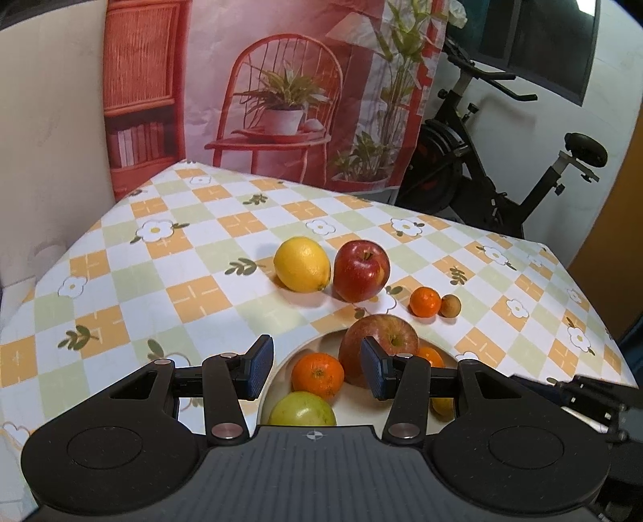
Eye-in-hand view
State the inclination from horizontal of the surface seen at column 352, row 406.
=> 5°.
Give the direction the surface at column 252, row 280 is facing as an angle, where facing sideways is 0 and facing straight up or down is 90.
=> 90°.
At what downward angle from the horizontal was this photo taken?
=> 37°.
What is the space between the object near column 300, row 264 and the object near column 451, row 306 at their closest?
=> 13.7cm.
